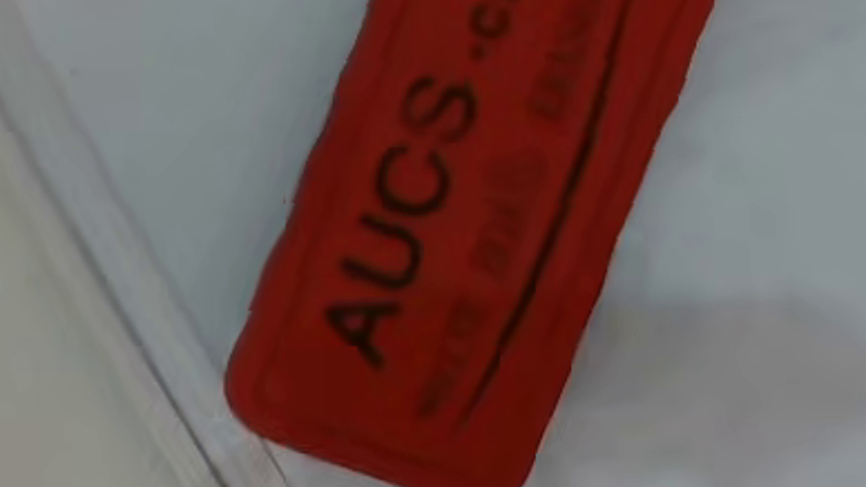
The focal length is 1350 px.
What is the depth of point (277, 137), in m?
0.244
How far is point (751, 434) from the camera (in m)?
0.248
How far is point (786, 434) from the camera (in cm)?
24.8
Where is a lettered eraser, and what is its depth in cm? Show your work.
Location: (512, 81)
Edges: (326, 125), (616, 238)
Apparent span = sqrt((616 - 326)^2 + (238 - 125)^2) = 311 px
True span ≈ 5.1 cm
Depth = focal length * true span / apparent span = 1350 * 5.1 / 311 = 22.1 cm
